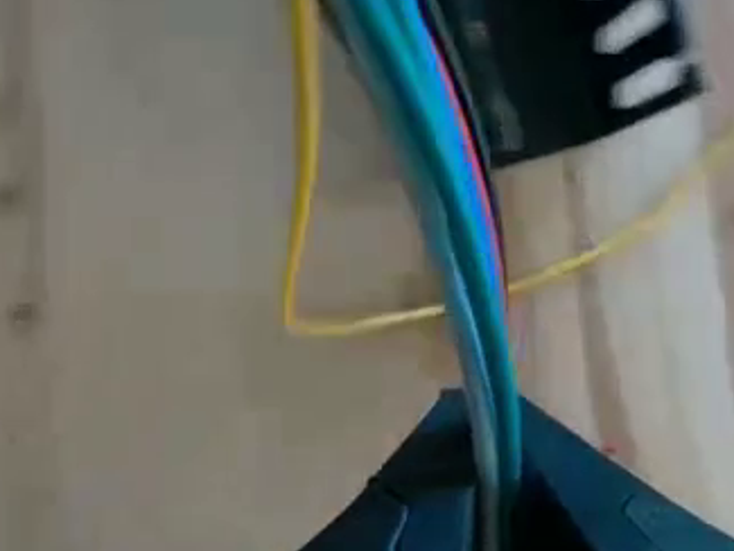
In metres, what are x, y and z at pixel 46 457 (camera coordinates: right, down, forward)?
(-0.072, 0.041, 0.169)

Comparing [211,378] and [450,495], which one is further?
[211,378]

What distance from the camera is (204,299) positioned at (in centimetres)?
17.7

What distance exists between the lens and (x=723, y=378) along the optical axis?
0.648 feet

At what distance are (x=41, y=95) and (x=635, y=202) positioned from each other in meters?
0.151

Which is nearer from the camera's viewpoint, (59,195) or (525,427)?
(525,427)

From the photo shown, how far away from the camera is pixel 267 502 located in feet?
0.579

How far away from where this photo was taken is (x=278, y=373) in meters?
0.179

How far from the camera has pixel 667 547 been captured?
59 mm

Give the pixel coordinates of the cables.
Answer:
(430, 141)

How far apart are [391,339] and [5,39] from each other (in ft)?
0.370

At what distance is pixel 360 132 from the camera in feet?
0.607

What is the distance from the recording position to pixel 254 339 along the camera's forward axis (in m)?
0.178

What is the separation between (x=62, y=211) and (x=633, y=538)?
15.0cm

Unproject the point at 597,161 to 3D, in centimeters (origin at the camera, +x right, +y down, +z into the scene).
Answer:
(6.2, -3.1, 19.5)

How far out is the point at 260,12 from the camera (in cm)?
18.3

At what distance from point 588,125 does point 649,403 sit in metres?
0.077

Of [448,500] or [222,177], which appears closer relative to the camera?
[448,500]
